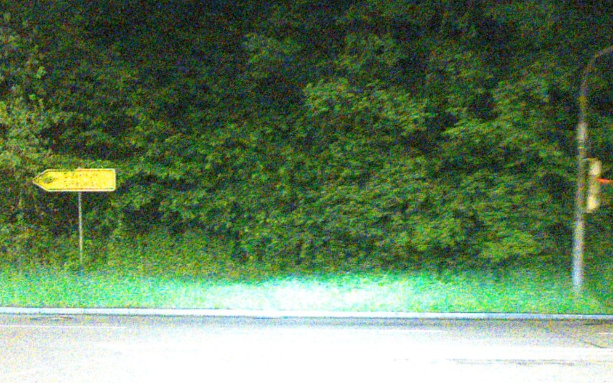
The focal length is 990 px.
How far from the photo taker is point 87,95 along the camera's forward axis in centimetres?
2494

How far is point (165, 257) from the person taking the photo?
24977 mm

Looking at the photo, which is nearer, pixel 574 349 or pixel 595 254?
pixel 574 349

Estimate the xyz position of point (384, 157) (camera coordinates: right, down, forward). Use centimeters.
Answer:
(188, -76, 2397)

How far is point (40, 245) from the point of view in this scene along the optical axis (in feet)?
79.8

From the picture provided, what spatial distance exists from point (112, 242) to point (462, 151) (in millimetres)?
8961

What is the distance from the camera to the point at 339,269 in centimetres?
2440

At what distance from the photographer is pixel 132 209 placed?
25.0 m

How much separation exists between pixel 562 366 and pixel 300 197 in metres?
11.7

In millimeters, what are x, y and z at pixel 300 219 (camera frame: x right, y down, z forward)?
(-149, 649, 24229)

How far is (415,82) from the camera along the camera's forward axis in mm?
26390

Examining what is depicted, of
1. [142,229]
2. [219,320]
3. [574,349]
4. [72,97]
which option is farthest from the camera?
[142,229]

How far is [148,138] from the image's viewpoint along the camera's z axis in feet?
88.9

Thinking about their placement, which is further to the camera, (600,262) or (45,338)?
(600,262)

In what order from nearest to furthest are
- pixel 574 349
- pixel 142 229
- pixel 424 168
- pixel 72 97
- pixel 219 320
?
1. pixel 574 349
2. pixel 219 320
3. pixel 424 168
4. pixel 72 97
5. pixel 142 229

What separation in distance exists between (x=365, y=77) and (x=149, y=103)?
18.2 ft

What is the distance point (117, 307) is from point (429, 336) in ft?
26.7

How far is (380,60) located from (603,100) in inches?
256

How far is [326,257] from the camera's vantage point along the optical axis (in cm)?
2448

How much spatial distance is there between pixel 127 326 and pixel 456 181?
29.7 ft

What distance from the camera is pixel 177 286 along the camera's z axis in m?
22.5

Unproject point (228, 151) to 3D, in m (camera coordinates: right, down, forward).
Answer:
(-1.97, -0.96, 25.23)
